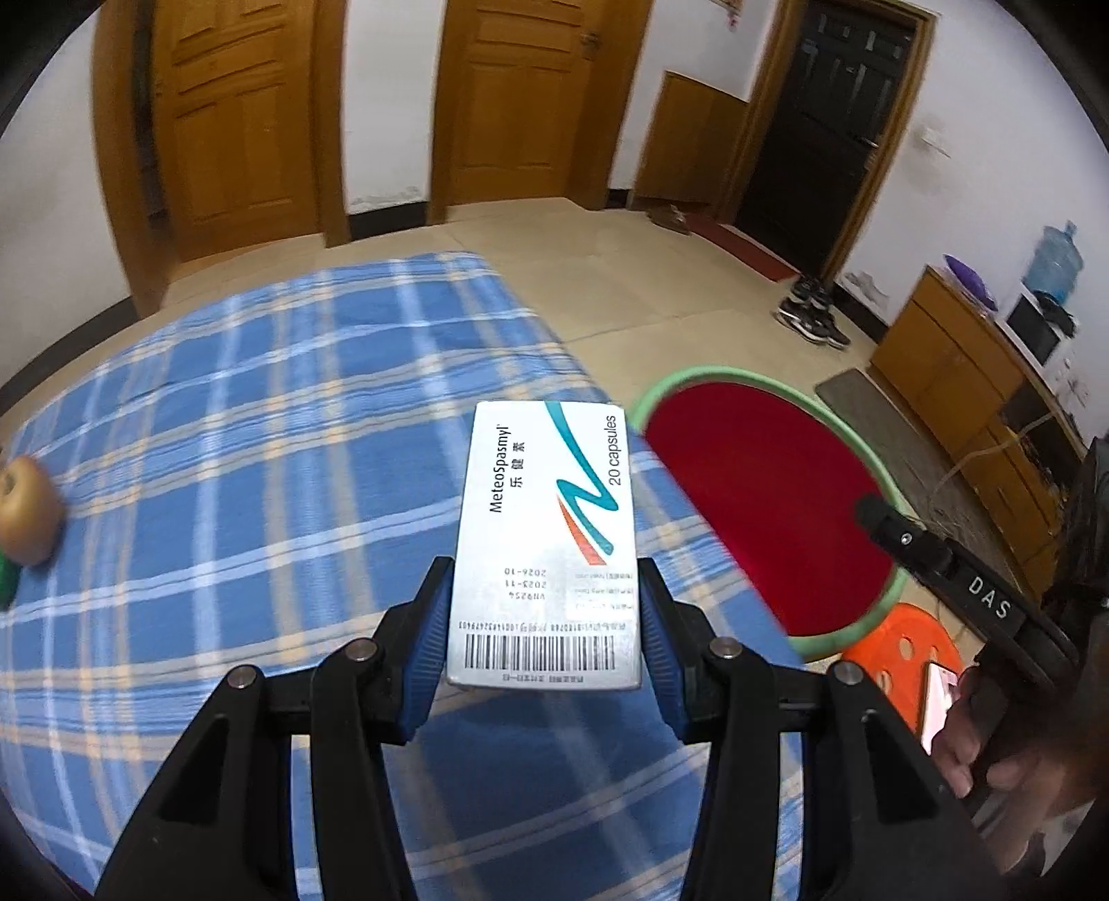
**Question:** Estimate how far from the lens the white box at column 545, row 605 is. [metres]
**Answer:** 0.102

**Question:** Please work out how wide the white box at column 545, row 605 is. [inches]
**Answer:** 1.9

